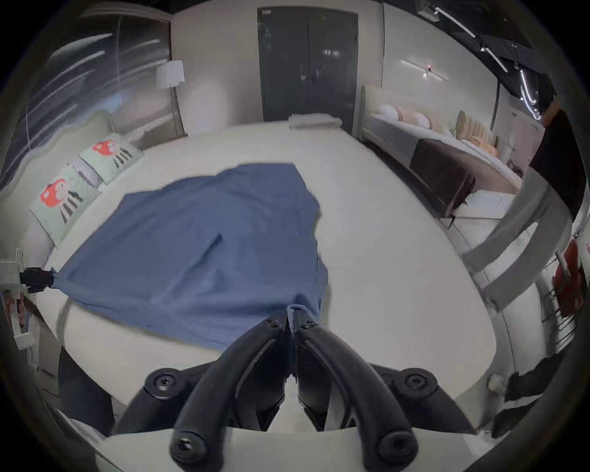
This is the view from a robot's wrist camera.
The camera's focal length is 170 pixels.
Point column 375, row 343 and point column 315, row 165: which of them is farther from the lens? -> point column 315, row 165
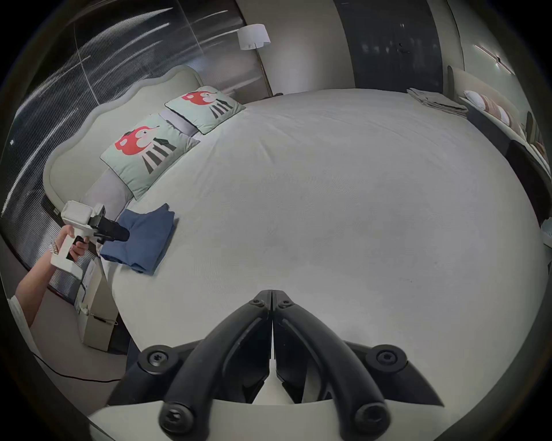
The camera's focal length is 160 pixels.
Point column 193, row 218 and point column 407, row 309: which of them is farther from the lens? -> point column 193, row 218
